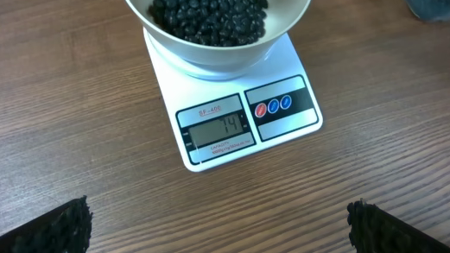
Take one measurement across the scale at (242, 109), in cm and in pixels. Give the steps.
Physical size: about 15.0 cm
Edges: (165, 102), (298, 58)
Apparent size = sqrt((298 - 165)^2 + (102 - 58)^2) = 140 px
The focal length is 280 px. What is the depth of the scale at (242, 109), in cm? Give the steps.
Distance from the camera = focal length * physical size / apparent size = 280 * 15.0 / 140 = 30.0 cm
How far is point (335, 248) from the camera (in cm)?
27.7
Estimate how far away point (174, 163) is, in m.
0.283
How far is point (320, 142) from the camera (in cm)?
30.6
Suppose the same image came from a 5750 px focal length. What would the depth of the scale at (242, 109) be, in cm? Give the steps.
Distance from the camera = focal length * physical size / apparent size = 5750 * 15.0 / 140 = 616.1 cm
